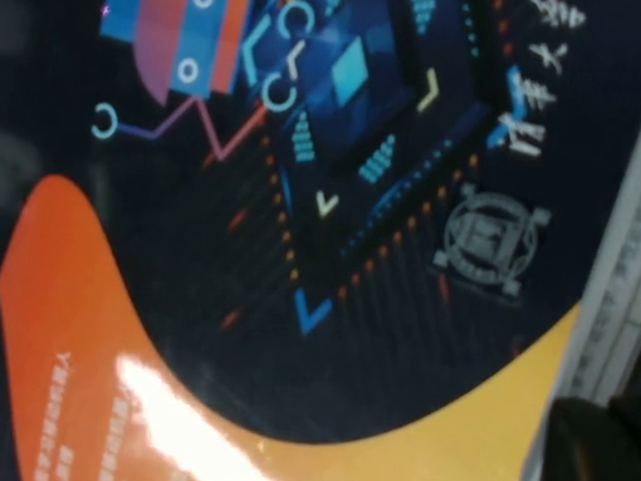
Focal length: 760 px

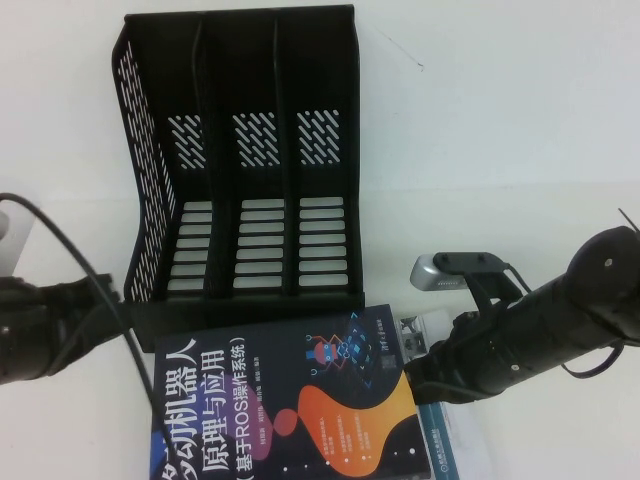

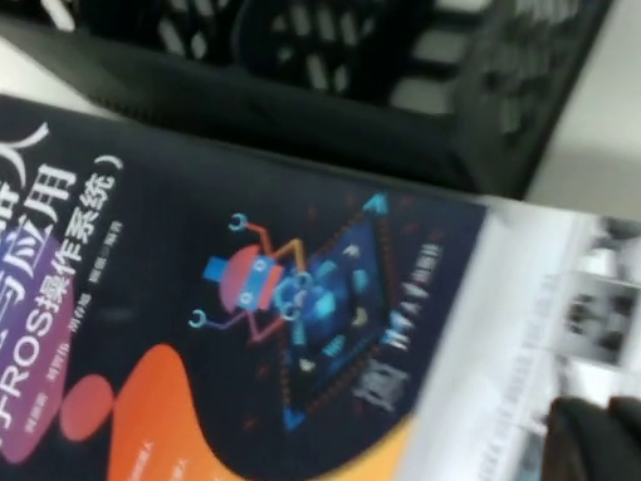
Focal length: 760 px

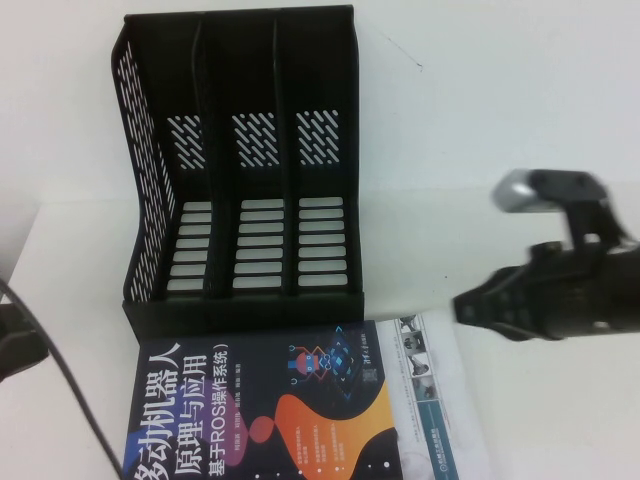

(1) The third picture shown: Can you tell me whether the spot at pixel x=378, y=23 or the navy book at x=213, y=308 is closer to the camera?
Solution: navy book at x=213, y=308
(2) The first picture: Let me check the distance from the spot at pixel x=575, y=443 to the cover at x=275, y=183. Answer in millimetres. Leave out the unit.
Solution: 80
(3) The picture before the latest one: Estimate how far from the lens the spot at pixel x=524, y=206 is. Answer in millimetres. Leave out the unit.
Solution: 258
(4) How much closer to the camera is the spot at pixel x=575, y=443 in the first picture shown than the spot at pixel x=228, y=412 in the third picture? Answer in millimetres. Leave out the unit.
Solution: 158
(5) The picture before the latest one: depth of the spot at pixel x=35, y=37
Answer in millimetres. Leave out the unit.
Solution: 339
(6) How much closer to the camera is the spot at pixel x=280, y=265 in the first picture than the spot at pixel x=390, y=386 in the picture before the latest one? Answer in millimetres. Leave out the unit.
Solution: 86
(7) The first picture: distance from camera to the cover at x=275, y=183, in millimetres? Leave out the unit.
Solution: 157
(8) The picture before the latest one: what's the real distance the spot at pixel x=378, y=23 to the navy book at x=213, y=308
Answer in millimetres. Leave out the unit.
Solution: 156
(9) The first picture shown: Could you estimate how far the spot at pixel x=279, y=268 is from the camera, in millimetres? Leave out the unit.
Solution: 157
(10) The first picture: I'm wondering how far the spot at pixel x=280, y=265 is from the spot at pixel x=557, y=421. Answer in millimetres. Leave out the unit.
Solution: 65
